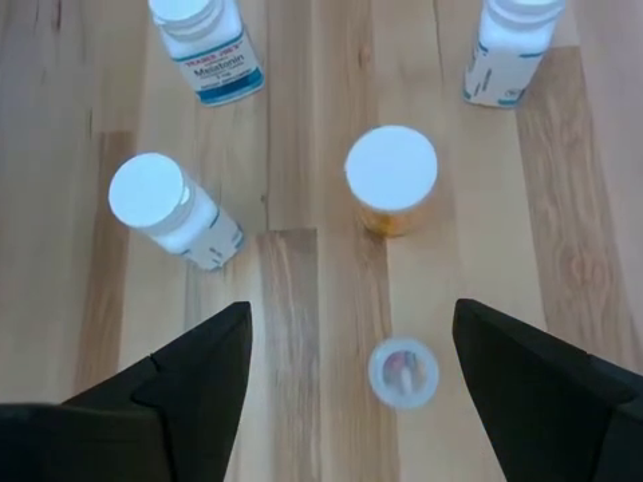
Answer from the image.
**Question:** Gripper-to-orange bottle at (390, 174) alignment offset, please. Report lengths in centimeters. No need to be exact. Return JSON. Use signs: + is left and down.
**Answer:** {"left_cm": -3, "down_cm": -2}

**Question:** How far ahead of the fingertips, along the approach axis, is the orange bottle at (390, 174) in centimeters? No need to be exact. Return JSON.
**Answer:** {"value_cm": 12}

